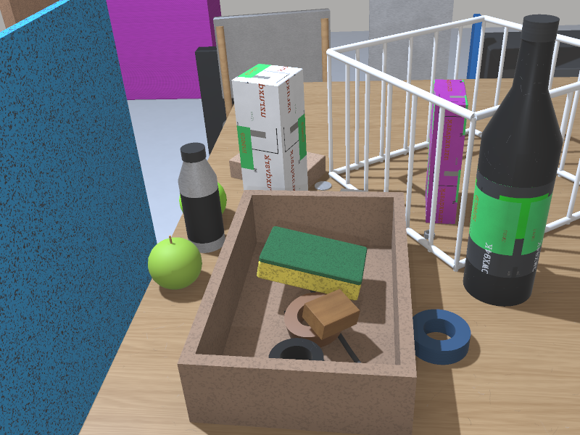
Determine the distance from the sponge at (x=312, y=262) to pixel (x=277, y=212). (in mm)
About 134 millimetres
Say whether the box at (x=449, y=151) is located less than 2000 millimetres from the camera that shot this.
Yes
What's farther from the viewpoint: pixel (x=494, y=279) or pixel (x=277, y=212)?
Pixel (x=277, y=212)
I need to know: is pixel (x=98, y=43) nearer the camera than the bottle at (x=200, y=199) is?
No
Say how far pixel (x=203, y=65) is from pixel (x=19, y=311). (in mm)
About 1536 millimetres
Distance of the sponge at (x=312, y=262) from the lens (mm)?
About 638 millimetres
